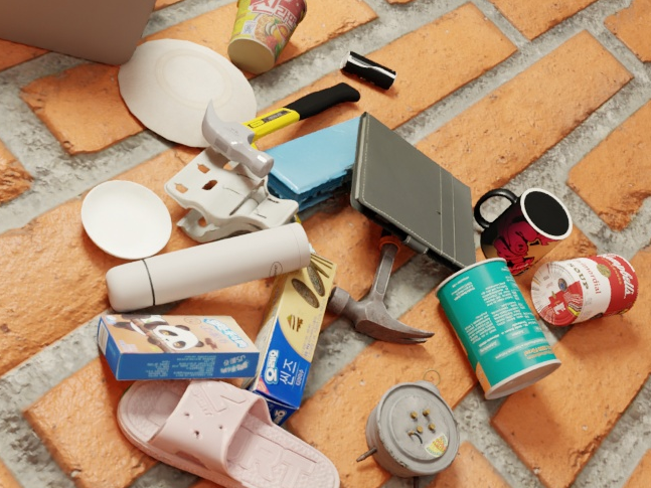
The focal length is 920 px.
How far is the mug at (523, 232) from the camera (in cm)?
126.4
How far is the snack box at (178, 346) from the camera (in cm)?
96.1
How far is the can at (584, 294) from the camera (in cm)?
125.7
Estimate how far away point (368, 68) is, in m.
1.359
